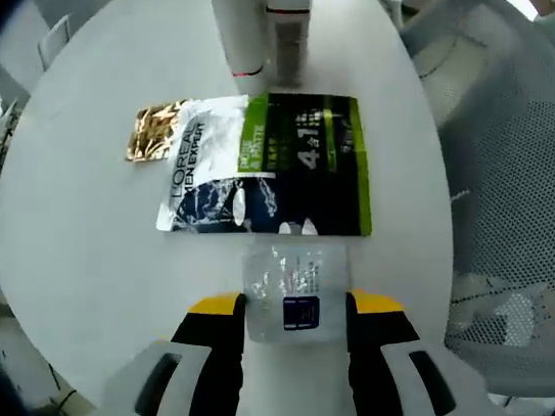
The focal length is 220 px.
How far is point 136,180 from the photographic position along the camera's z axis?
159 mm

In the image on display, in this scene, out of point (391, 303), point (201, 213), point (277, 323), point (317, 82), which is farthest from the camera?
point (317, 82)

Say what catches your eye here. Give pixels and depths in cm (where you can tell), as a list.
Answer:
- white tube (235, 13)
- small clear sachet (295, 292)
- bottle (288, 27): 10.3 cm
- gold foil sachet (151, 132): 16.7 cm

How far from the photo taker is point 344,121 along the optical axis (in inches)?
6.17

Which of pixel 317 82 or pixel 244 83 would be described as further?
pixel 317 82

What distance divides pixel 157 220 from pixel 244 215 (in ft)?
0.23

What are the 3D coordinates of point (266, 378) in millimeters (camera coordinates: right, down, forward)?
(-10, 125, 122)

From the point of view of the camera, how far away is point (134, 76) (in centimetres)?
19.2

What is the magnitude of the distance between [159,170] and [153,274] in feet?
0.28

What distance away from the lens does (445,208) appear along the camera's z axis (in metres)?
0.14

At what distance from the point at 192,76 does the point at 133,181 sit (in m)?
0.12

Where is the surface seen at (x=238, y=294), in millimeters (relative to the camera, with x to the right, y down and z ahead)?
(-20, 45, 104)

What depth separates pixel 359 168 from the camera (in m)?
0.15

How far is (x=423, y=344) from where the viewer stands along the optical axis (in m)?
0.05

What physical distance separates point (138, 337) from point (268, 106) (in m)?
0.22

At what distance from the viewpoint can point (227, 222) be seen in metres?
0.14

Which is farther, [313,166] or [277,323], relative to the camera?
[313,166]

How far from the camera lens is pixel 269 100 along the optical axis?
0.535 feet
